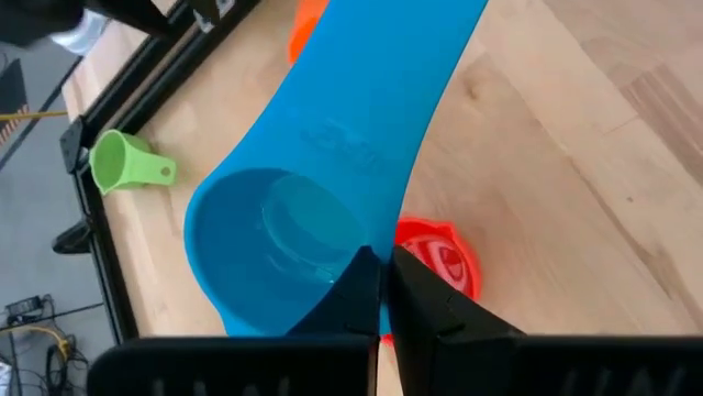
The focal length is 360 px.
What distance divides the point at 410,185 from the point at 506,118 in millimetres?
86

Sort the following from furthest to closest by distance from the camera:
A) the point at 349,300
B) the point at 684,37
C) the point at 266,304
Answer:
the point at 684,37, the point at 266,304, the point at 349,300

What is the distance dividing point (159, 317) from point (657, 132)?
493 mm

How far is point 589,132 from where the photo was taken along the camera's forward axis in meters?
0.230

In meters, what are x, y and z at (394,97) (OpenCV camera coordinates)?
(0.012, -0.031, 0.105)

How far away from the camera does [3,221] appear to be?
2505mm

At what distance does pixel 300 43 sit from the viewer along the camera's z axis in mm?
313

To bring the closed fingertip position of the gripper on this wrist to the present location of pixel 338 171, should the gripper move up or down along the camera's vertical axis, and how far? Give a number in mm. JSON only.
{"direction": "up", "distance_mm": 28}

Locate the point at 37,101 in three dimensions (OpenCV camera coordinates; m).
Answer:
(-2.156, -0.678, 2.397)

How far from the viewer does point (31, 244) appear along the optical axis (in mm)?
2296

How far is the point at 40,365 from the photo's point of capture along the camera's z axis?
2.040m

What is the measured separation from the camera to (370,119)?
0.341ft

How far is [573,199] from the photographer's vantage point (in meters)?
0.232

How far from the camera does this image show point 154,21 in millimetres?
246

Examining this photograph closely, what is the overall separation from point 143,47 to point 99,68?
13.3cm

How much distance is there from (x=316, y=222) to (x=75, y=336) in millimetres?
2532

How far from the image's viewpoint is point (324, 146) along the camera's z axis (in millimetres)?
103

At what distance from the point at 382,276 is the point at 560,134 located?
8.31 inches

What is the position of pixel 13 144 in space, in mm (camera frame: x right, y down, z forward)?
(-2435, -405, 2517)

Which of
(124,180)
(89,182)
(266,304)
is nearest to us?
(266,304)

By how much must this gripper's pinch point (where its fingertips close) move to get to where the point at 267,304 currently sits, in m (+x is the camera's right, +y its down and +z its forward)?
(-0.040, 0.016, 0.012)

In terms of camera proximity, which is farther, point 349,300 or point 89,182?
point 89,182

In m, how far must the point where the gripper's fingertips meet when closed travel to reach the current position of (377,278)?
0.031

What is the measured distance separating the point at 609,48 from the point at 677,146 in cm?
7.4

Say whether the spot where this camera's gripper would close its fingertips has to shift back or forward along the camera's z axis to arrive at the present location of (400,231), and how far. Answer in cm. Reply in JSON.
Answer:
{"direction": "forward", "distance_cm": 13.6}

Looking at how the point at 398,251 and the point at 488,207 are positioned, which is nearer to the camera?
the point at 398,251

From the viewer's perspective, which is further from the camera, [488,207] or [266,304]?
[488,207]
